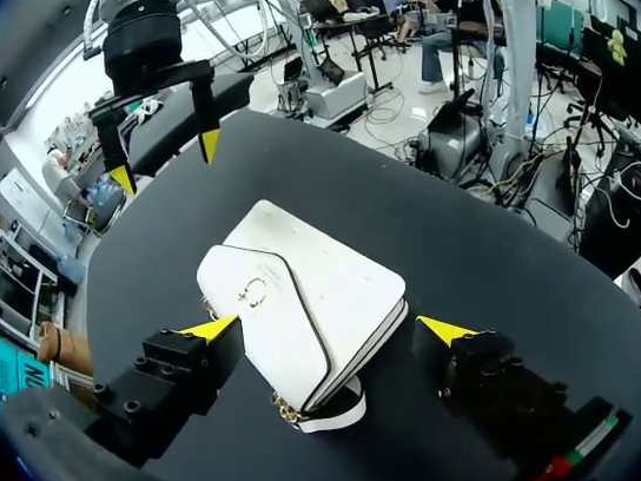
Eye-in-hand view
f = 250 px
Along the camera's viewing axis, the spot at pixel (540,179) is 27.5 inches out.
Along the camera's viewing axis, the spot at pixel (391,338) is 8.3 inches out.
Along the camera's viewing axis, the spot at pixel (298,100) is 77.2 inches out.
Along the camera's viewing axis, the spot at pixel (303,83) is 73.3 inches out.
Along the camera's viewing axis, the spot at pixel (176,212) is 17.3 inches out.
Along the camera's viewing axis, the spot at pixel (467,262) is 8.8 inches out.
